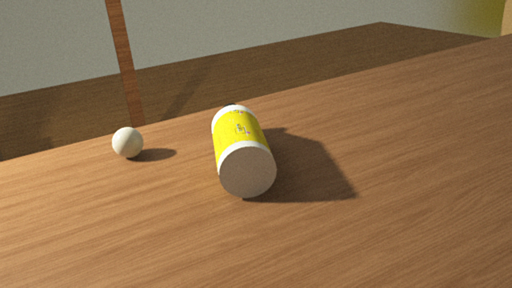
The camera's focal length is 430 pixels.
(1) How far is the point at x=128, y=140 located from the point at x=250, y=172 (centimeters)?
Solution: 20.4 centimetres
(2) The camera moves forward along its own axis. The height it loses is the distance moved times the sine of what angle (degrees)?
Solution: 25 degrees
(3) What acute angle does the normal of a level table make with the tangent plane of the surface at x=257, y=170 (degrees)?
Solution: 0 degrees
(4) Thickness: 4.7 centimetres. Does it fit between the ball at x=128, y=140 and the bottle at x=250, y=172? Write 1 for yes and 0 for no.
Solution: 1
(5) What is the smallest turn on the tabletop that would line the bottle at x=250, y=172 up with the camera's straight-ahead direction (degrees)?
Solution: 6 degrees
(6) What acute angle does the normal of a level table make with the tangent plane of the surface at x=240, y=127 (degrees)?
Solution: 88 degrees
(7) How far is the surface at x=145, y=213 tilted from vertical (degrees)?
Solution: 90 degrees
